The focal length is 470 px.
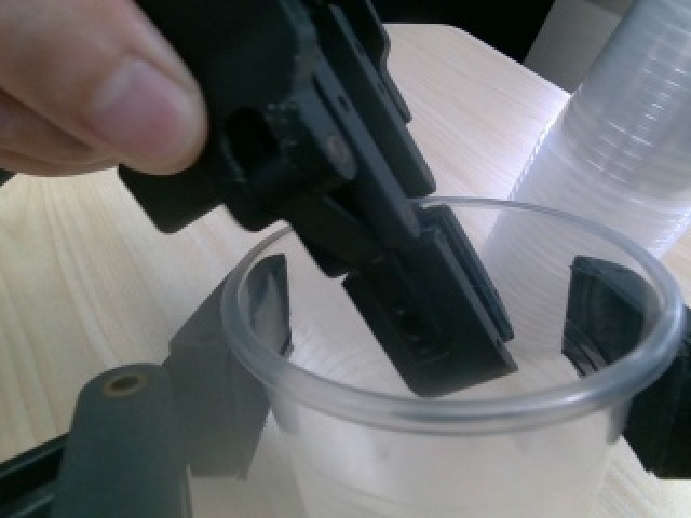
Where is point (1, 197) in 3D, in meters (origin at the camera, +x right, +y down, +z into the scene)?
(-0.160, -0.029, 0.233)

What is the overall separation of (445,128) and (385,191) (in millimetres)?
316

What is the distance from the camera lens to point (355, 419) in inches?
2.34

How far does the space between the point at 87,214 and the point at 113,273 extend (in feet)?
0.137

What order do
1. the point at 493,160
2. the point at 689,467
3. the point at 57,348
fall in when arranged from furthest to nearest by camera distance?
the point at 493,160 > the point at 57,348 > the point at 689,467

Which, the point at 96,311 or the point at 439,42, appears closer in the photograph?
the point at 96,311

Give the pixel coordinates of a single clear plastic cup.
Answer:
(439, 415)

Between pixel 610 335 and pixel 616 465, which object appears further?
pixel 616 465

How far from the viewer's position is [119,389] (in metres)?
0.067

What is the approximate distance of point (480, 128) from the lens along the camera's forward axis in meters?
0.398

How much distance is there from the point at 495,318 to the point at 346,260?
0.101ft

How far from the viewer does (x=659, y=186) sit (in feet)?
0.510

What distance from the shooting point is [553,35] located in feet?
4.907

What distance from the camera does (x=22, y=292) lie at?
0.648 ft

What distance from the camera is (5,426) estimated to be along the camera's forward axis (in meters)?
0.160

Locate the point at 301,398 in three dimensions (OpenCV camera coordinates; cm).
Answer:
(-0.6, 1.8, 6.2)

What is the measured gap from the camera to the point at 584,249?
10.0 cm

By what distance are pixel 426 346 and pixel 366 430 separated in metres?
0.024
